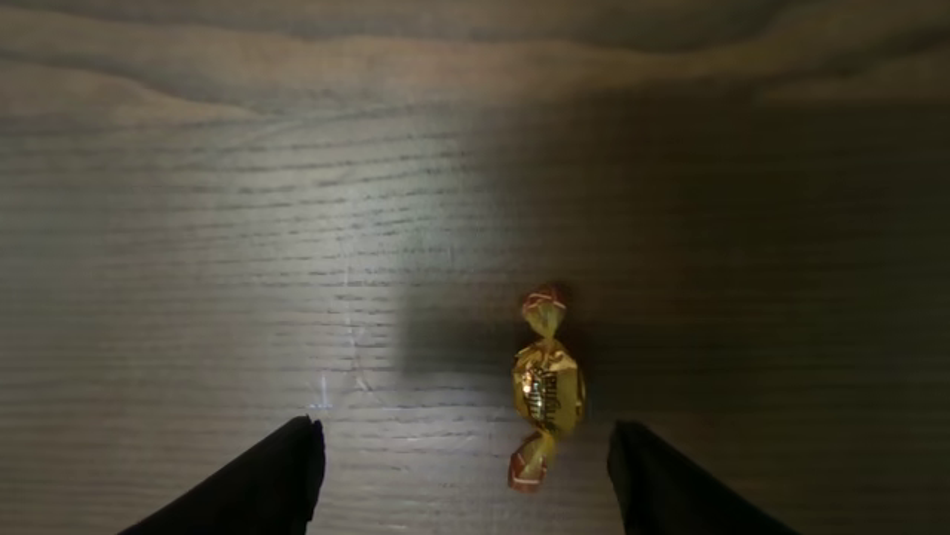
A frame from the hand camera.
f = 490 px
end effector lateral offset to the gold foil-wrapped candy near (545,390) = Right 2 centimeters
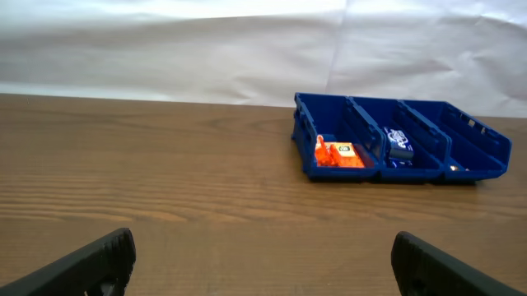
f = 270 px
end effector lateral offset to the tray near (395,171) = Right 18 centimeters
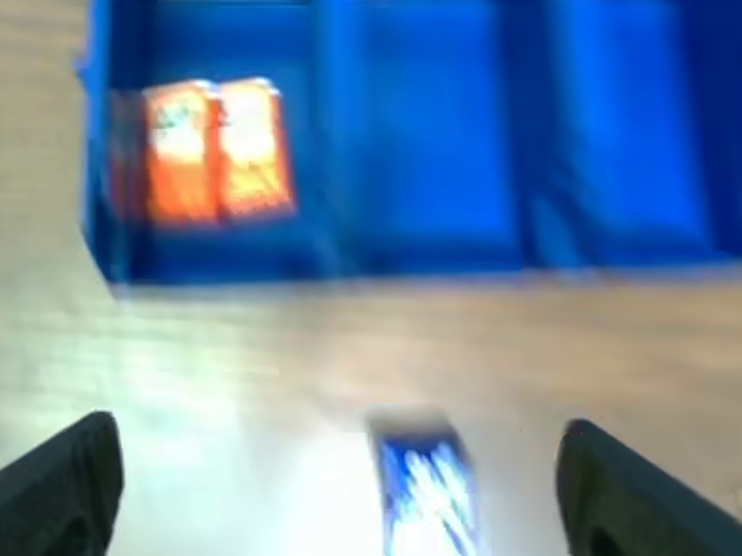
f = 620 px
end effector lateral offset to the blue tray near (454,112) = Right 5 centimeters
